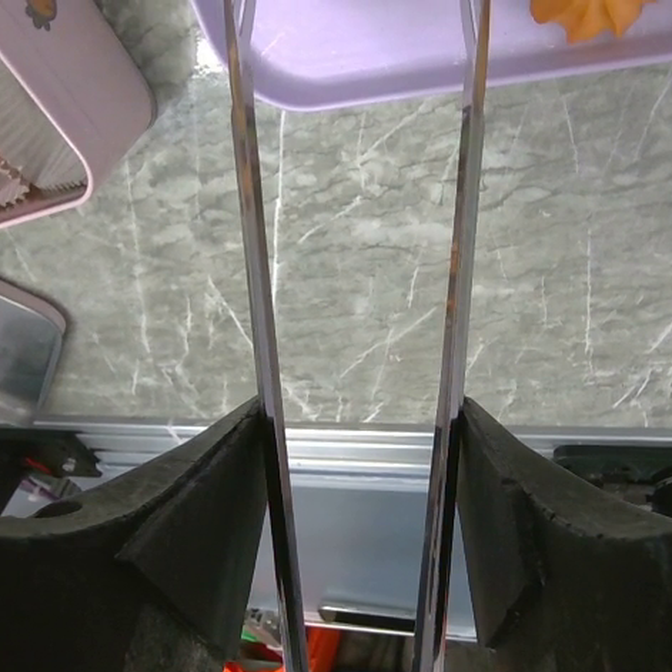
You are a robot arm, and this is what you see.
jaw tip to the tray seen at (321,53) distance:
6 in
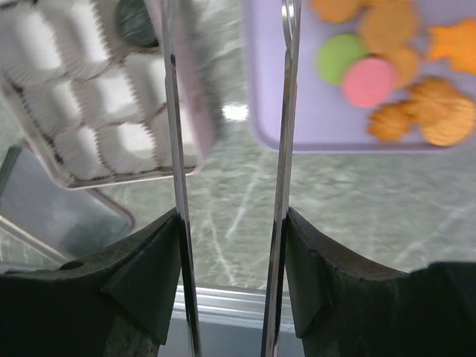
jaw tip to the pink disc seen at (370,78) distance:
7 in
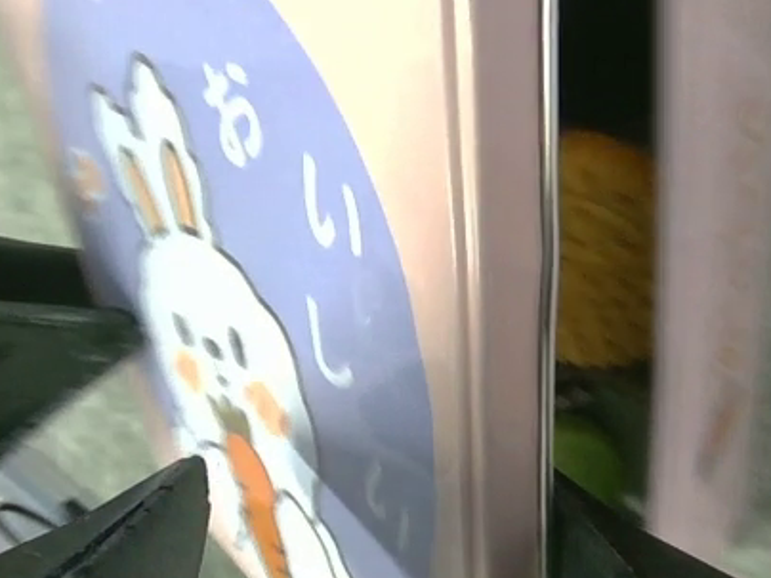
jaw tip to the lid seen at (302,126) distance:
3 in
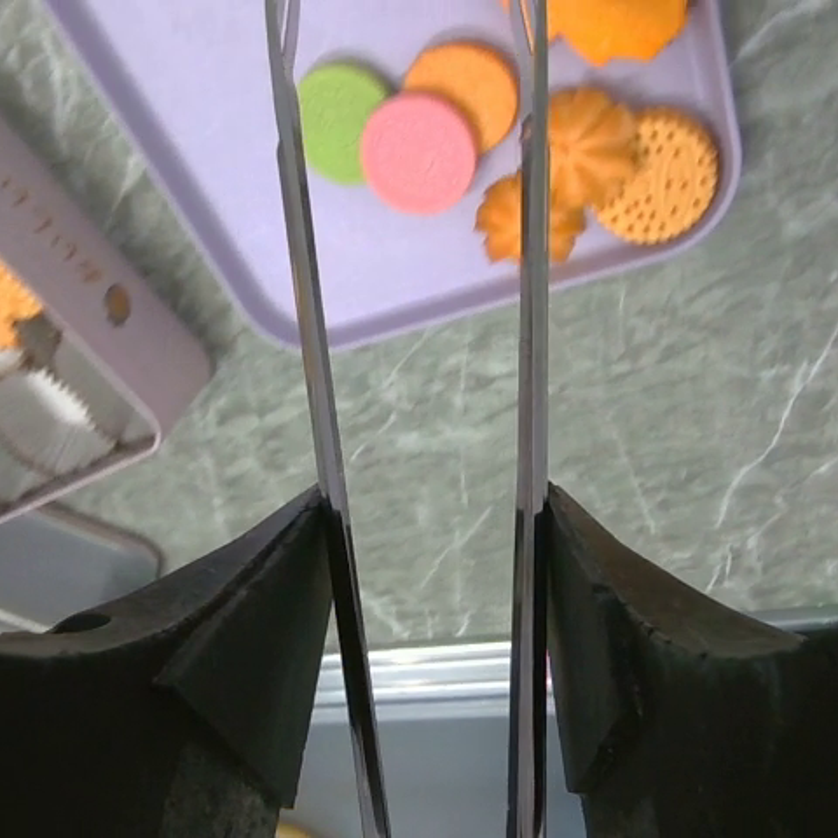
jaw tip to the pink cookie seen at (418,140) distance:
6 in
